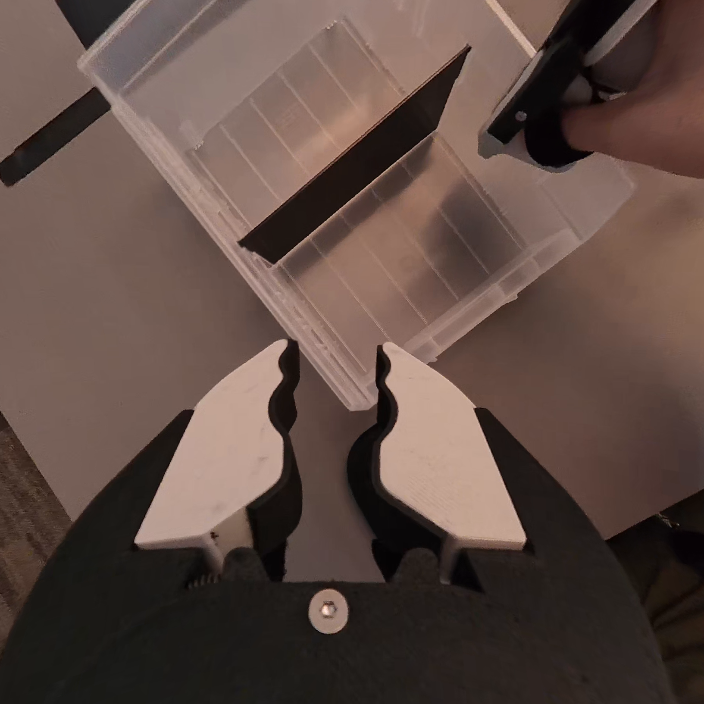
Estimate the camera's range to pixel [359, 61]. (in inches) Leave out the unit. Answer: 12.5
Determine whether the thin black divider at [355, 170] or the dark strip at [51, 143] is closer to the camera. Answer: thin black divider
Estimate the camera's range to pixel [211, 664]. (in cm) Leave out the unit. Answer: 4.2
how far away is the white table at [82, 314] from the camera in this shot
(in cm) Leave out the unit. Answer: 32.8
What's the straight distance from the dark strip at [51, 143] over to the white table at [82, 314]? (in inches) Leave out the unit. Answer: 6.4
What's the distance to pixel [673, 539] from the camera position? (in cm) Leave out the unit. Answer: 35.1
